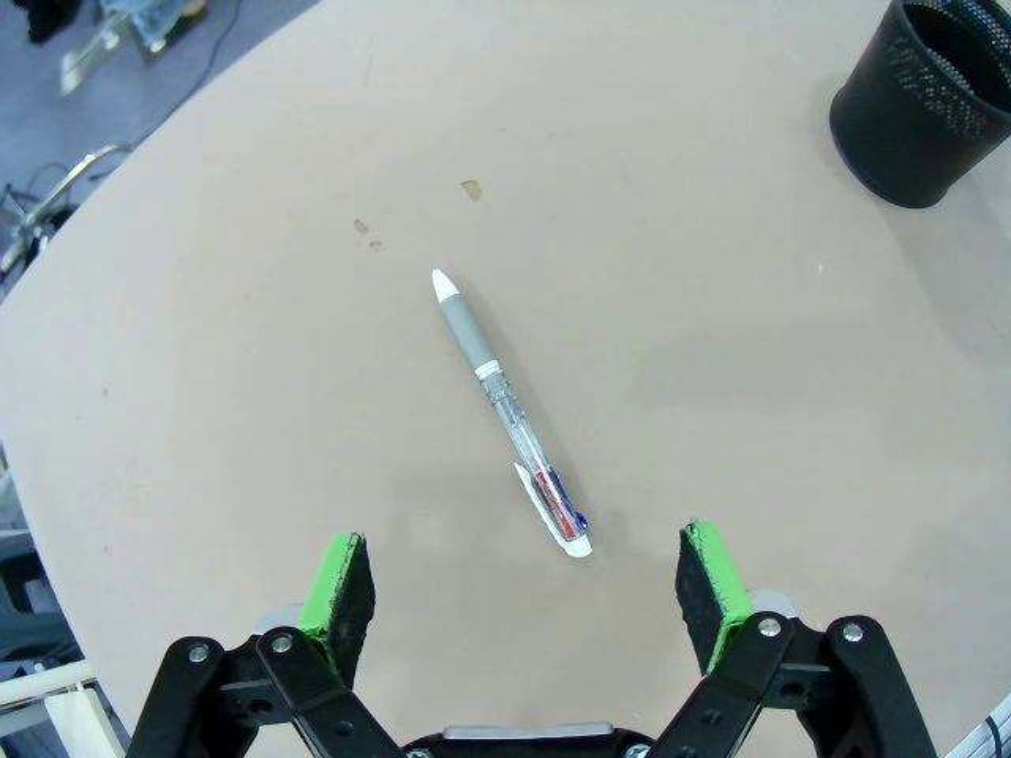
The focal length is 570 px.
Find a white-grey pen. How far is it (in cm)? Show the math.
Pixel: (503, 414)
Edge pixels: (431, 276), (584, 556)
Span in pixels = sqrt((584 - 431)^2 + (556 - 276)^2) = 319 px
Real span: about 13.9 cm
Depth = focal length * real span / span in pixels = 570 * 13.9 / 319 = 24.8 cm
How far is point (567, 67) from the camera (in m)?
0.265
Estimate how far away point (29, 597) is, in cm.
137.0
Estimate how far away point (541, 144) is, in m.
0.262
